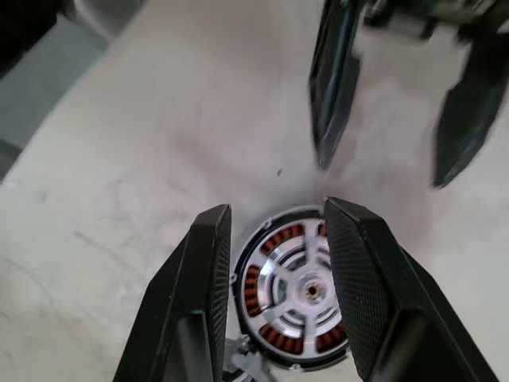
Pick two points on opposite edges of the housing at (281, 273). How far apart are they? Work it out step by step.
True size ~ 8.8 cm
Opposite edges: (271, 218), (299, 367)
Apparent size = sqrt((299 - 271)**2 + (367 - 218)**2) = 152 px
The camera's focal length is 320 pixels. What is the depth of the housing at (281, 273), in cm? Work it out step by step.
Distance from the camera = focal length * true size / apparent size = 320 * 8.8 / 152 = 18.5 cm
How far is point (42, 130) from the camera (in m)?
0.193
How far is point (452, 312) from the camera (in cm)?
6.0
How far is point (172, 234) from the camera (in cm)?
20.4
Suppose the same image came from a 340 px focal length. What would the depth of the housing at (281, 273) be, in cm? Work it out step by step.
Distance from the camera = focal length * true size / apparent size = 340 * 8.8 / 152 = 19.7 cm
